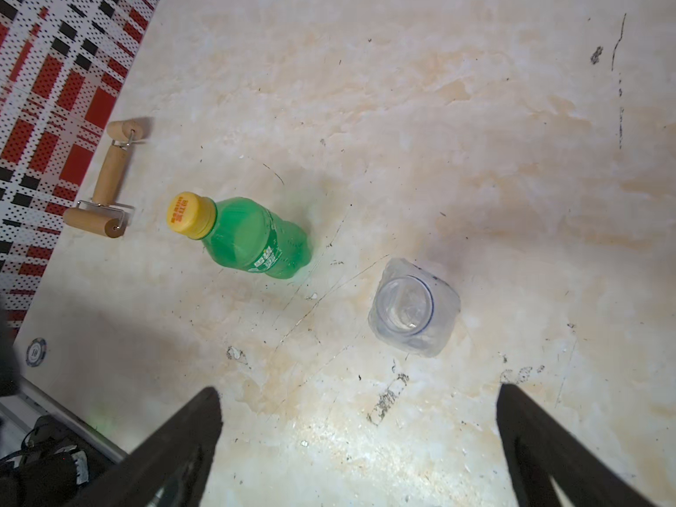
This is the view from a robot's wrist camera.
From the camera, how far is the bottle near (250, 240)?
257 millimetres.
I need to line up with the bottle near (250, 240). How far sideways?
Left by 98 millimetres.
The yellow cap: nearer than 460 millimetres to the end effector's fingertips?
Yes.
